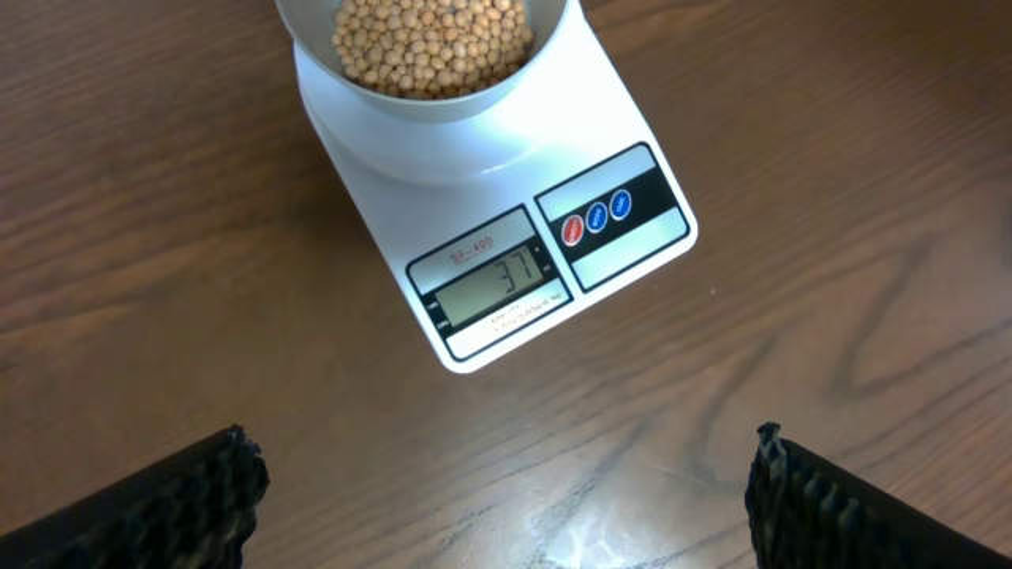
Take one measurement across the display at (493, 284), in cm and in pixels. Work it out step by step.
Actual span ≈ 5.2 cm
Edge pixels: (443, 311), (535, 262)
Span in the image = sqrt((535 - 443)^2 + (311 - 262)^2) = 104 px
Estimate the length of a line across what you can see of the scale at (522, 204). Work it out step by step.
Actual span ≈ 14.9 cm
Edge pixels: (364, 218), (620, 82)
Span in the image = sqrt((620 - 364)^2 + (218 - 82)^2) = 290 px
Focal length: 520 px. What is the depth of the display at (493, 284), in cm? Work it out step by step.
Distance = focal length * actual span / span in the image = 520 * 5.2 / 104 = 26.0 cm
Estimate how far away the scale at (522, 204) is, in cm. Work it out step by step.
Distance = focal length * actual span / span in the image = 520 * 14.9 / 290 = 26.7 cm
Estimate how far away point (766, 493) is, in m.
0.094
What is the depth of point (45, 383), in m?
0.250
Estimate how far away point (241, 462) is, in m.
0.091
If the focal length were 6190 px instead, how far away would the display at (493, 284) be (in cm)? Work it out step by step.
Distance = focal length * actual span / span in the image = 6190 * 5.2 / 104 = 309.5 cm
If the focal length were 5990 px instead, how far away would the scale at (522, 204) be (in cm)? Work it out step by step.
Distance = focal length * actual span / span in the image = 5990 * 14.9 / 290 = 307.8 cm
